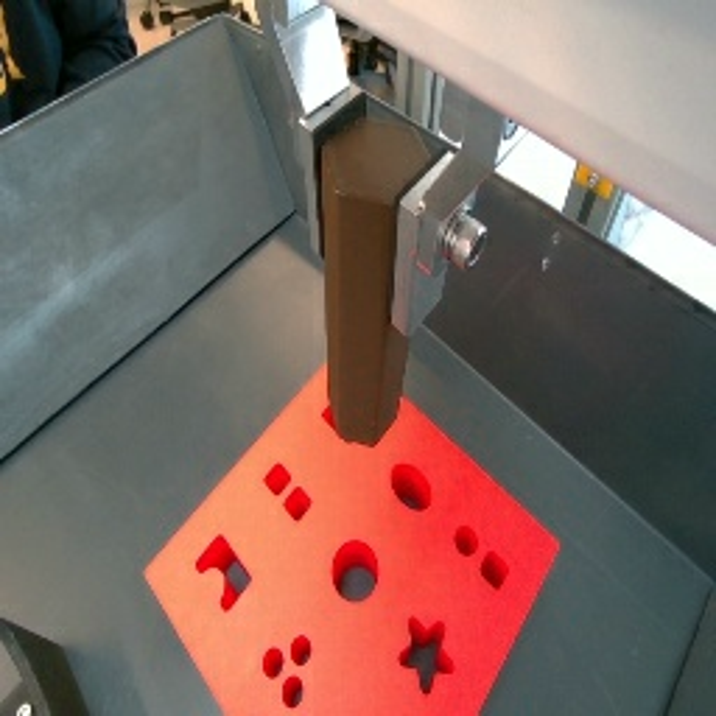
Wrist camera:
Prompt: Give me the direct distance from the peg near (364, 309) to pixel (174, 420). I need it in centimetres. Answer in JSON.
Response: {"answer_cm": 36.7}

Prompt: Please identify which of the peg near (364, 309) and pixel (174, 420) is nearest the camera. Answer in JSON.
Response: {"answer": "peg near (364, 309)"}

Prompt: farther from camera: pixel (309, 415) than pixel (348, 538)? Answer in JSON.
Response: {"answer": true}

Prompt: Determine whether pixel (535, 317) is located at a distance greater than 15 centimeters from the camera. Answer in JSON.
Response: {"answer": true}

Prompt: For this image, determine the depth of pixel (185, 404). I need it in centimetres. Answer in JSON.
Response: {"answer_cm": 46.0}

